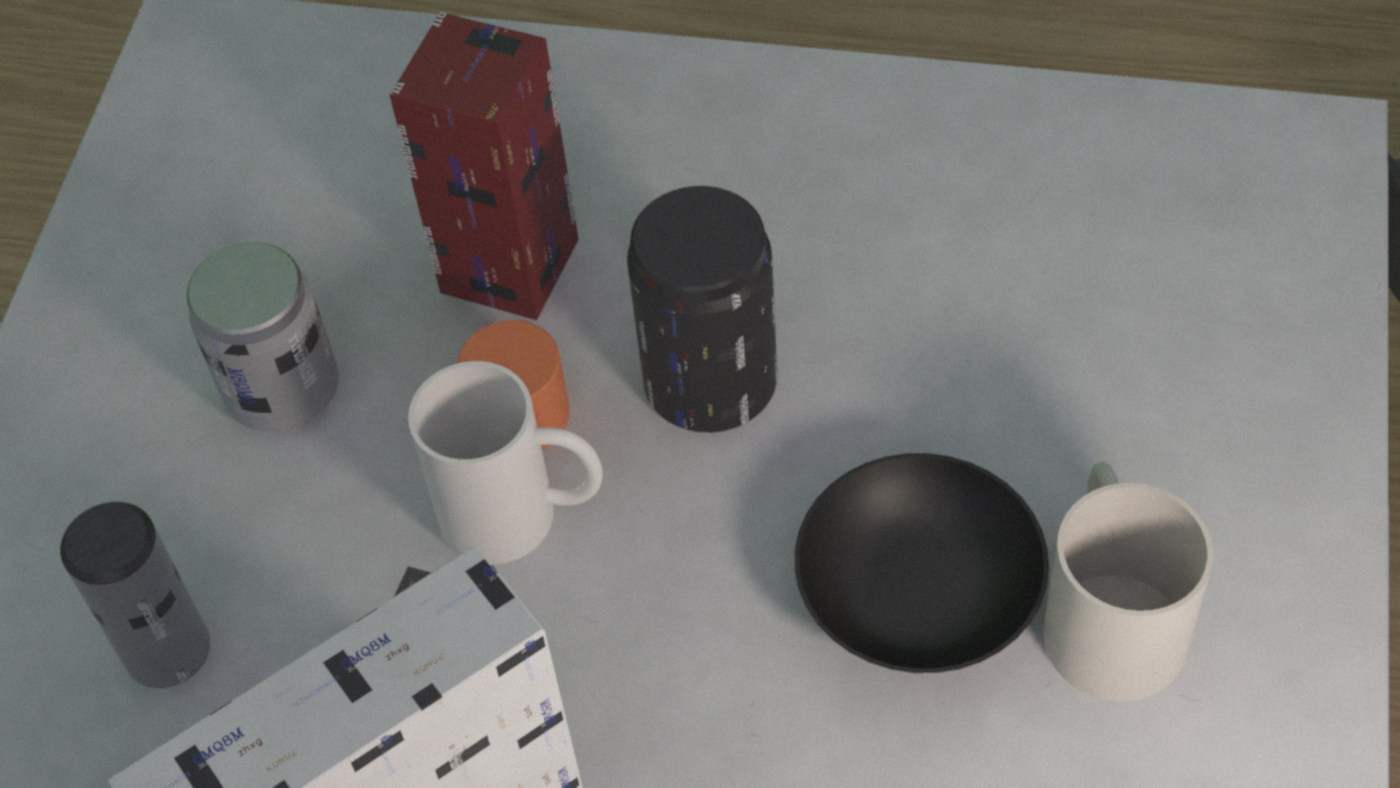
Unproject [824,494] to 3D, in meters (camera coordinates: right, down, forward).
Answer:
(0.075, 0.061, 1.298)

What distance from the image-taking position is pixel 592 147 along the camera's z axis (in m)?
1.510

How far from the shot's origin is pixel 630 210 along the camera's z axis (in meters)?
1.476

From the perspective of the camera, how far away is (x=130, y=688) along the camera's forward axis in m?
1.288

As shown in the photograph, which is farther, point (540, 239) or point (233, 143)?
point (233, 143)

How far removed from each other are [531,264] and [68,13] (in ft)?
4.640

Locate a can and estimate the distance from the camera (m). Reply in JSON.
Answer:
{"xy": [135, 593], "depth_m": 1.196}

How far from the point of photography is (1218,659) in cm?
126.0

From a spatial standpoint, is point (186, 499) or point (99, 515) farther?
point (186, 499)

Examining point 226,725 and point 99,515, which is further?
point 99,515

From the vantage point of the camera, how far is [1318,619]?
1.271 metres

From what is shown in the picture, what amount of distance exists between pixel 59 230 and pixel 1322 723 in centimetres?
89.5

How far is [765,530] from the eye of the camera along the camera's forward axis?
132.6 centimetres

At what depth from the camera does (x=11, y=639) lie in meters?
1.312

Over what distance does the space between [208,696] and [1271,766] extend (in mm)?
620

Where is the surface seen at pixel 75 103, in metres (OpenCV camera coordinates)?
(-0.725, -0.337, 2.502)

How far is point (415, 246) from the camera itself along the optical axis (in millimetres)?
1469

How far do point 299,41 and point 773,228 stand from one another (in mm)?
395

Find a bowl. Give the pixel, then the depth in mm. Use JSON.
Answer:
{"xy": [921, 563], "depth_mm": 1302}
